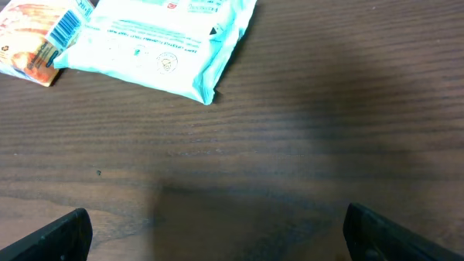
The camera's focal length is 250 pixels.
[request] What is the fingertip distance to the bag at x=155, y=42 in m? Round it. Return JSON.
[reply] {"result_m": 0.11}
